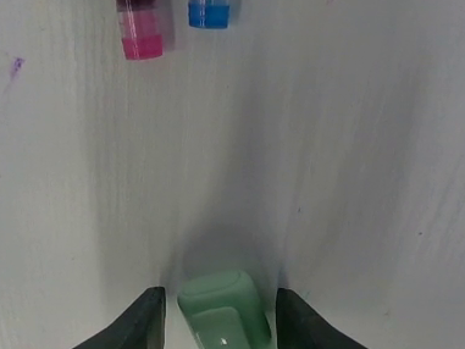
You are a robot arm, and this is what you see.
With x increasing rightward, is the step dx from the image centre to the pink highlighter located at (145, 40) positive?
no
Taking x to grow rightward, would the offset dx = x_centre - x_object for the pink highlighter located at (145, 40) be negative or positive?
positive
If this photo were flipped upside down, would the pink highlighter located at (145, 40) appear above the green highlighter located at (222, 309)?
no
